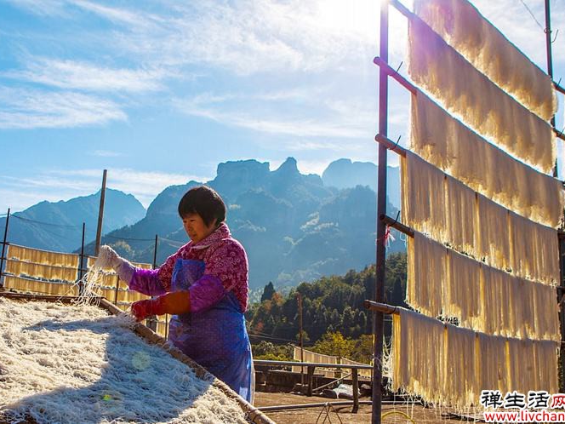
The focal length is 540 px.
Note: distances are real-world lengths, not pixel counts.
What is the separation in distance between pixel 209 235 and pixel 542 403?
22.1 ft

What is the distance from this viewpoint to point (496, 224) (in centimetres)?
730

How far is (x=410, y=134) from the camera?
19.6 feet

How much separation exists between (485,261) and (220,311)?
519cm

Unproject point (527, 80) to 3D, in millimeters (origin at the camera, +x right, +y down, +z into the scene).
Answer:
(4003, -2144, 8973)

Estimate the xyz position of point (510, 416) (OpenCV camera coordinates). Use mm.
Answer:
(2846, 2551, 6849)

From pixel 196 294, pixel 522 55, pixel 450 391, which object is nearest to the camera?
pixel 196 294

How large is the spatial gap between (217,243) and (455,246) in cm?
425

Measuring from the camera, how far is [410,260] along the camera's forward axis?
5.57 m

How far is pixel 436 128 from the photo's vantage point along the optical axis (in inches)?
248

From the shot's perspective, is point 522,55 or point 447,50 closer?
point 447,50

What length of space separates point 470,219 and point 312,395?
24.3 feet

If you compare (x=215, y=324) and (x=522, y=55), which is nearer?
(x=215, y=324)

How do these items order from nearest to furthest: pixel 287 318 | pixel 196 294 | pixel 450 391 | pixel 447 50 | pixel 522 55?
pixel 196 294
pixel 450 391
pixel 447 50
pixel 522 55
pixel 287 318

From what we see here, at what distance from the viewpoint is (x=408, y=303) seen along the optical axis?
5.45 m

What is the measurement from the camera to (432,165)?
6.00 metres

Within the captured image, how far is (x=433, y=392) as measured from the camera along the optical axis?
5421 millimetres

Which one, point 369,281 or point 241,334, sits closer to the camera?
point 241,334

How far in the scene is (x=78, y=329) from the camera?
254 centimetres

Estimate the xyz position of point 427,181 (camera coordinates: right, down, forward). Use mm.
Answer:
(1541, -321, 5824)

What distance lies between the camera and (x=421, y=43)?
20.1 ft

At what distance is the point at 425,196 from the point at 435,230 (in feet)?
1.37

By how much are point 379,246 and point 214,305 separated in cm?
223
